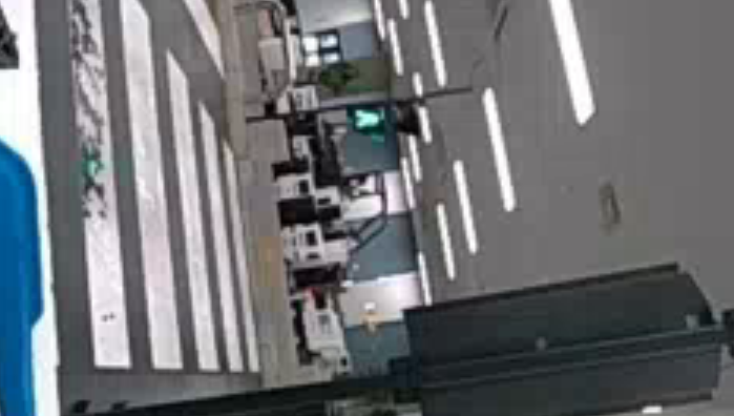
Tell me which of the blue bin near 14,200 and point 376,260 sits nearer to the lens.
the blue bin near 14,200
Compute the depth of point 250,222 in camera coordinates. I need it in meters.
7.265 meters
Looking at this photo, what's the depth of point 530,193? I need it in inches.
244.4 inches
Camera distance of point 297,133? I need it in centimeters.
755.2 centimeters
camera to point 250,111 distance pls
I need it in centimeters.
735.8 centimeters
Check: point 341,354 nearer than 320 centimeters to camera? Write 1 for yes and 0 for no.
0
